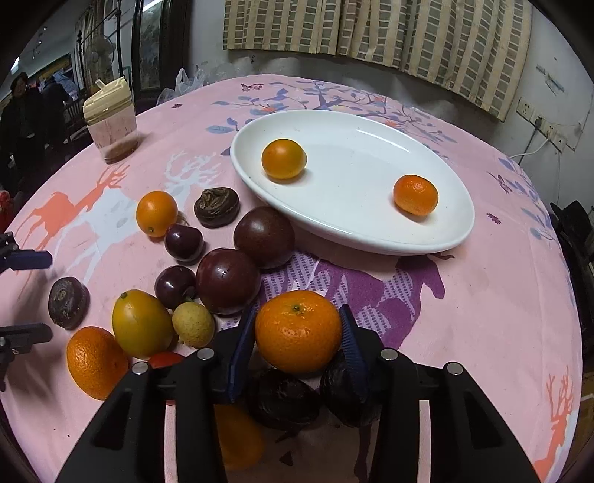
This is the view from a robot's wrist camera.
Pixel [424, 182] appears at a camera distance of 17 centimeters.
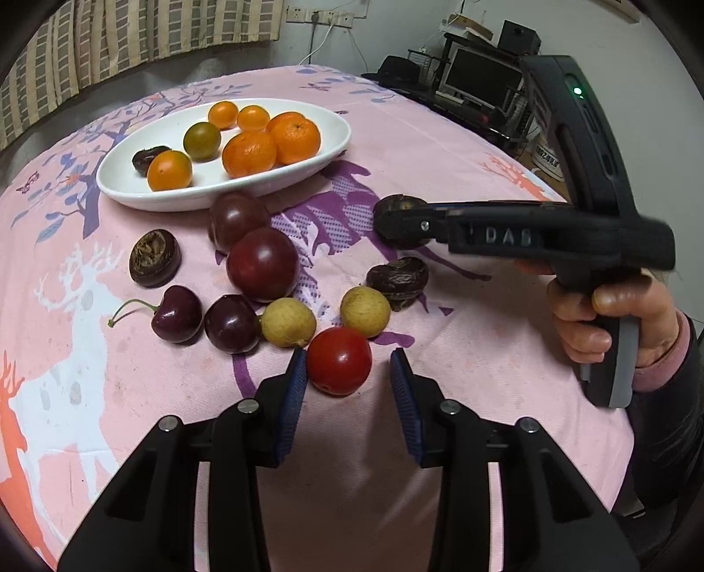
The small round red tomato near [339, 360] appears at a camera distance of 11 centimeters.
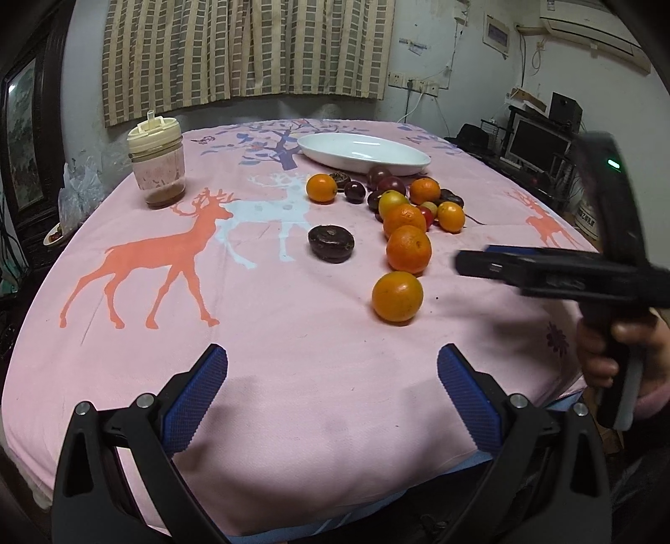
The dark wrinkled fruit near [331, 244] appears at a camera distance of 22 centimeters.
